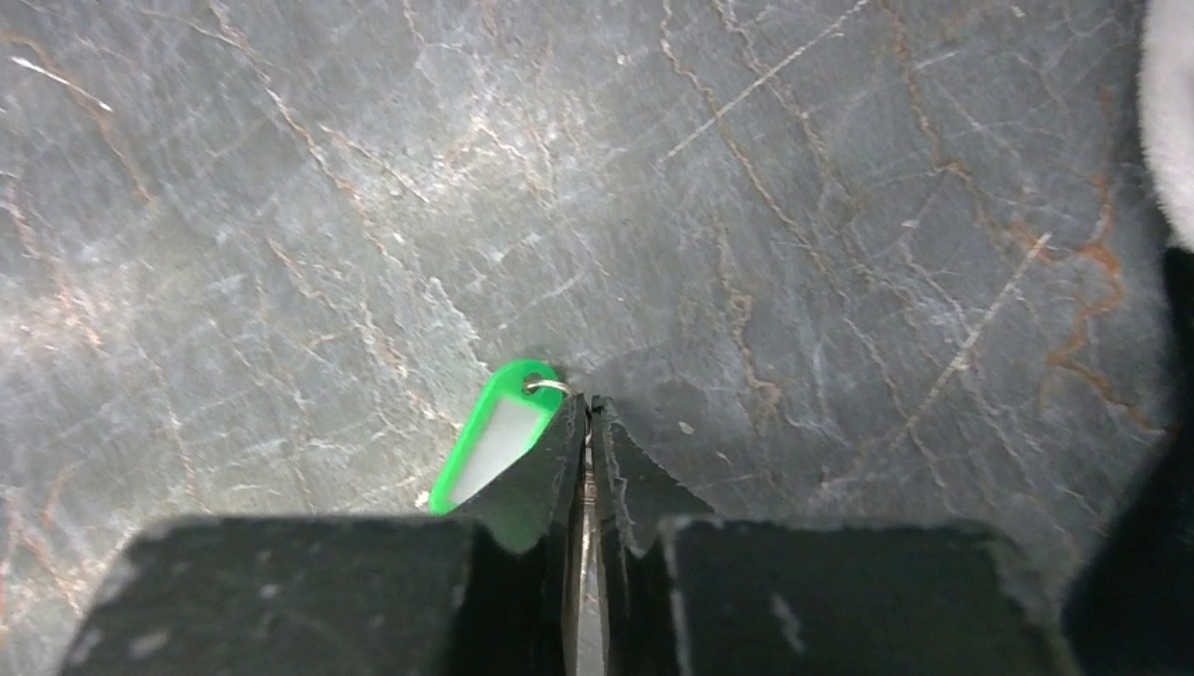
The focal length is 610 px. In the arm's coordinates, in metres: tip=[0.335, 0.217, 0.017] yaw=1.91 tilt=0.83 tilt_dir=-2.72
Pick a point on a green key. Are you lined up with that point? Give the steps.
Green key: at (492, 444)
Where the gripper would land if it went straight down: (591, 401)
Offset right in the picture: about -0.026 m
Offset up in the picture: about -0.012 m
Picture right, in the arm's axes = (cos(yaw), sin(yaw)) = (cos(1.91), sin(1.91)) = (-0.333, 0.943)
Picture up, in the arm's axes = (-sin(yaw), cos(yaw)) = (-0.943, -0.333)
Move = offset right * picture right + offset up * picture up = -0.026 * (-0.333, 0.943) + (-0.012) * (-0.943, -0.333) = (0.020, -0.021) m
Goal = tip + move = (0.335, 0.217) + (0.020, -0.021) = (0.355, 0.196) m
Length of the move = sqrt(0.020^2 + (-0.021)^2) = 0.029 m
Lined up (within 0.02 m)? 0.029 >= 0.02, so no
